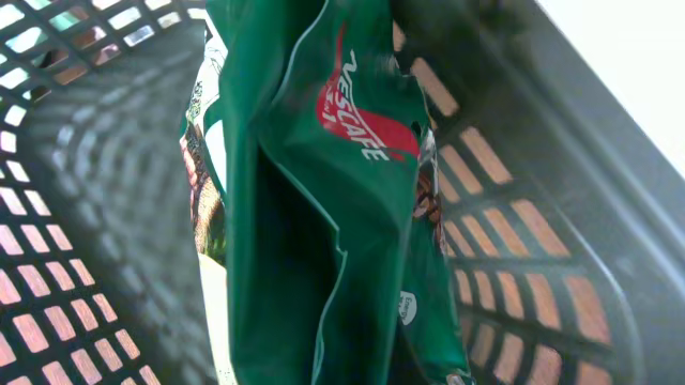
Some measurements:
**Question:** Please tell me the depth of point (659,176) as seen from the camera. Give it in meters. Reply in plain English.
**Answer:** Around 0.100 m.

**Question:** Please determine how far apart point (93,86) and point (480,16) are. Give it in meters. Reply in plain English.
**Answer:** About 0.365 m, straight-line.

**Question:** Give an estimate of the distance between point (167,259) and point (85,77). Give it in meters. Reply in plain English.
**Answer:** I get 0.191 m.

